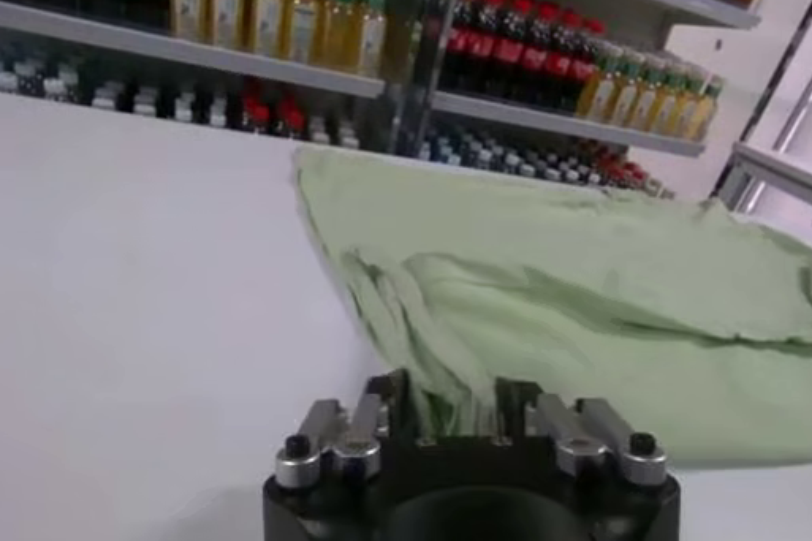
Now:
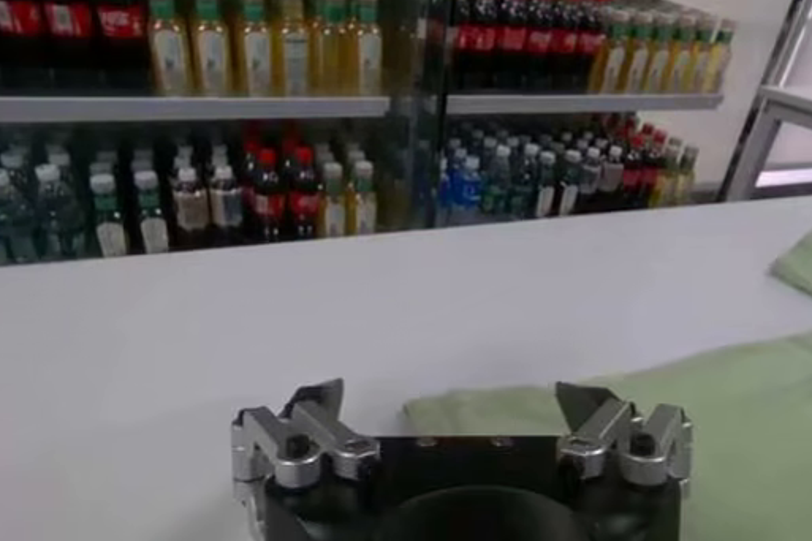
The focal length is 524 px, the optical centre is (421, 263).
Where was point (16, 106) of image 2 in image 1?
[37, 18]
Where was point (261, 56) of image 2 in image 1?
[271, 19]
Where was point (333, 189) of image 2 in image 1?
hidden
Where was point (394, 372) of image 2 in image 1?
[266, 214]
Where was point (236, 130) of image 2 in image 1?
[239, 88]
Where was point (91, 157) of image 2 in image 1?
[98, 83]
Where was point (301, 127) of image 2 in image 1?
[300, 99]
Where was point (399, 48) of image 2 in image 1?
[398, 38]
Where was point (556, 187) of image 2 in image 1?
hidden
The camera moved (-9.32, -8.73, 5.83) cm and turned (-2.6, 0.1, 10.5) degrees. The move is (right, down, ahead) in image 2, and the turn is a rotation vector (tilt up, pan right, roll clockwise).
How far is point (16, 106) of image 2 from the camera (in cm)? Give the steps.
Same point in image 1: (37, 18)
Lens distortion: small
With the camera's turn undone = (37, 18) rotated by (2.6, -0.1, -10.5) degrees = (-13, 65)
Disparity in y = 65 - 106 = -41 px
Pixels from centre = 65 - 263 = -198 px
Depth = (focal length * move down - pixels from centre * move ahead) / disparity = (524 * (-8.73) - (-198) * 5.83) / (-41) = (-4574.52 - (-1154.34)) / (-41) = -3420.18 / (-41) = 83.4 cm
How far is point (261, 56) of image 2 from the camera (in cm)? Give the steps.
Same point in image 1: (271, 19)
Lens distortion: small
With the camera's turn undone = (271, 19) rotated by (2.6, -0.1, -10.5) degrees = (222, 22)
Disparity in x = 222 - 261 = -39 px
Pixels from centre = 222 - 421 = -199 px
Depth = (focal length * move right - pixels from centre * move ahead) / disparity = (524 * (-9.32) - (-199) * 5.83) / (-39) = (-4883.68 - (-1160.17)) / (-39) = -3723.51 / (-39) = 95.5 cm
